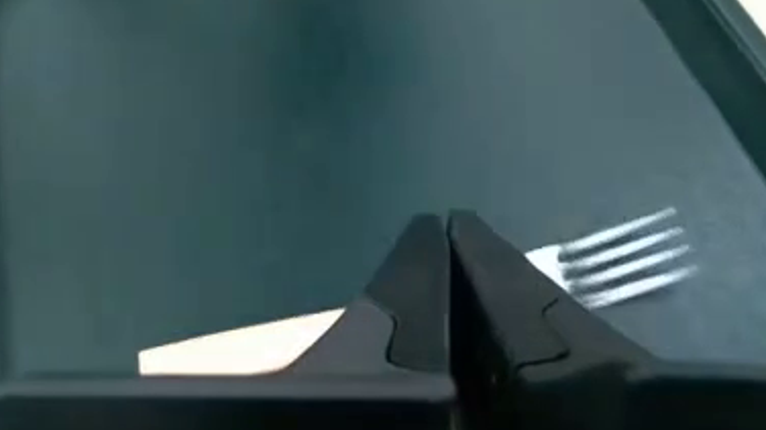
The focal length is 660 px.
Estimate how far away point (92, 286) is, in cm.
29.5
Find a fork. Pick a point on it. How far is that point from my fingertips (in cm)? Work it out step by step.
Where the fingertips would meet: pixel (434, 245), depth ≈ 10.9 cm
Fork: pixel (622, 261), depth ≈ 24.0 cm
Ahead = object depth - fingertip depth = 24.0 - 10.9 = 13.1 cm
Right of the fingertips ≈ 8.1 cm
Down from the fingertips ≈ 2.8 cm
Distance = √(ahead² + right² + down²) = √(13.1² + 8.1² + 2.8²) = 15.7 cm
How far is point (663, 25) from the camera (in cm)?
27.2
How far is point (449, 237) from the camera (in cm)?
9.5
